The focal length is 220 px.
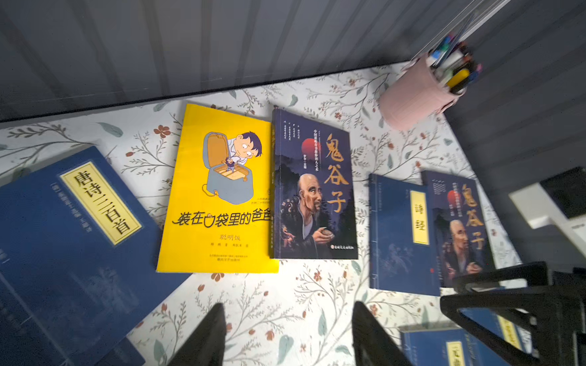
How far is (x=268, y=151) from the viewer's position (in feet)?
1.115

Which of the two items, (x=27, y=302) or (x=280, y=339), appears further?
(x=280, y=339)

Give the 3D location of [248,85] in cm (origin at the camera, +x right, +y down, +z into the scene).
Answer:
(-7.9, -16.0, 39.3)

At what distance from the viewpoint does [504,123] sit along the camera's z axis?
498 mm

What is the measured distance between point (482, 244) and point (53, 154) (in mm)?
710

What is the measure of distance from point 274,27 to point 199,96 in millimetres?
143

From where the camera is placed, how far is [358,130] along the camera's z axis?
17.51 inches

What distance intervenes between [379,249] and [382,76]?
36.3 cm

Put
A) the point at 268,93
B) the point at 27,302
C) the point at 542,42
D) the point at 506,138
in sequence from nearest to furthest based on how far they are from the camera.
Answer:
the point at 27,302
the point at 268,93
the point at 542,42
the point at 506,138

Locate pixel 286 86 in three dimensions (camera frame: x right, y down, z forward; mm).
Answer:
(-12, -163, 407)

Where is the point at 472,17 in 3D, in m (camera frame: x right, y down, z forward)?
(0.371, -0.321, 0.479)

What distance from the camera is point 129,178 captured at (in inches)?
10.70

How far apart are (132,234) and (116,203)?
0.123 feet

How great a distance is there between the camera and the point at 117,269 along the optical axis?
231mm

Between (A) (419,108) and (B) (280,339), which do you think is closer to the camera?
(B) (280,339)

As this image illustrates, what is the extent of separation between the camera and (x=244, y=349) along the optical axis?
269mm

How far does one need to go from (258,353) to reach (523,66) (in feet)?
2.183

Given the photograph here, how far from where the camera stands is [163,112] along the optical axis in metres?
0.309

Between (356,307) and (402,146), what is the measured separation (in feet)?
1.487

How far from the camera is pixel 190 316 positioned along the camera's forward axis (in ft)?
0.848

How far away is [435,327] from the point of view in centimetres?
38.4

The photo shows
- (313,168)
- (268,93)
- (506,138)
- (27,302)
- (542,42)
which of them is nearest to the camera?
(27,302)

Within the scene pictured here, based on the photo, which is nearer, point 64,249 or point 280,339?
point 64,249
